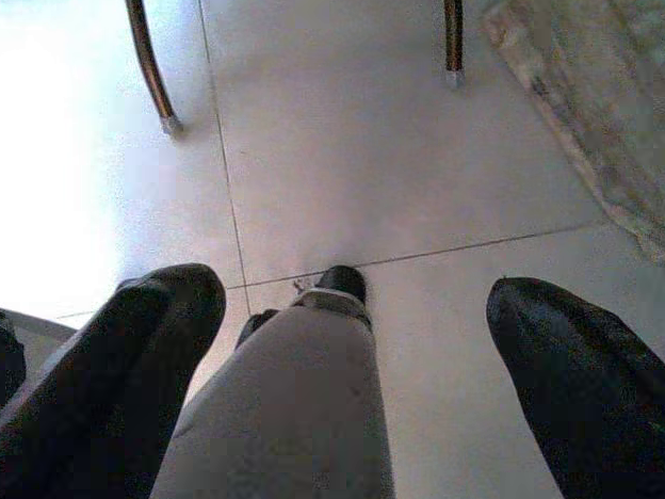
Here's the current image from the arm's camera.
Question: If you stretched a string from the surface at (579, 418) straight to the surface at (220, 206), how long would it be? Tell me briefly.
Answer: I get 58.9 centimetres.

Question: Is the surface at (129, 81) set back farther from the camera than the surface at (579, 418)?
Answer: Yes

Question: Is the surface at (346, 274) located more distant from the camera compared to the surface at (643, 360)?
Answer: Yes

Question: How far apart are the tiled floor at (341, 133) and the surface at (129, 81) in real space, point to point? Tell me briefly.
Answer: Close to 31.8 centimetres.

